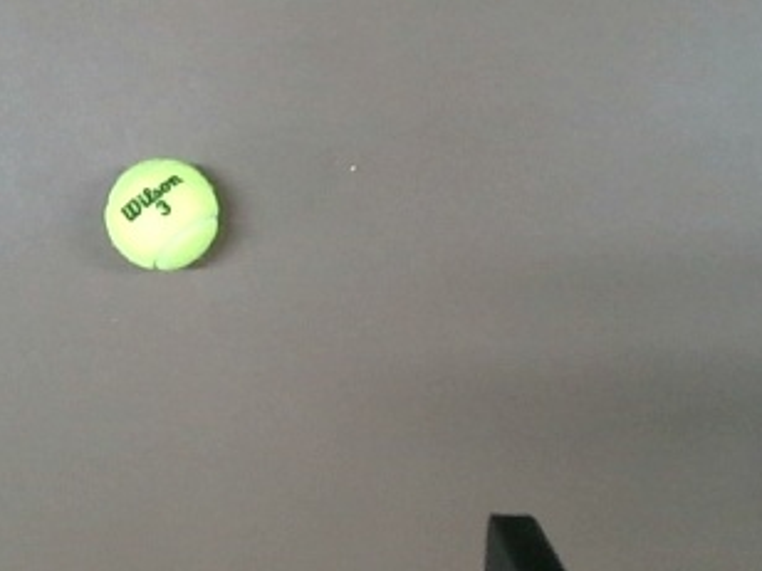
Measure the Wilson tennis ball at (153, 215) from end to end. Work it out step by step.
Physical span: about 6.8 cm
Edges: (105, 215), (218, 215)
Apparent span = 218 - 105 = 113 px
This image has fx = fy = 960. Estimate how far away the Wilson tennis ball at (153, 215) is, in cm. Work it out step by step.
Distance = focal length * physical span / apparent span = 960 * 6.8 / 113 = 57.8 cm
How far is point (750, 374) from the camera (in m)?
0.61
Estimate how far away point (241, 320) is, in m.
0.62
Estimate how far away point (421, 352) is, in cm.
61.9
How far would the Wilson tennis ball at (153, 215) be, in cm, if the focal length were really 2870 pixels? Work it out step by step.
Distance = focal length * physical span / apparent span = 2870 * 6.8 / 113 = 172.7 cm
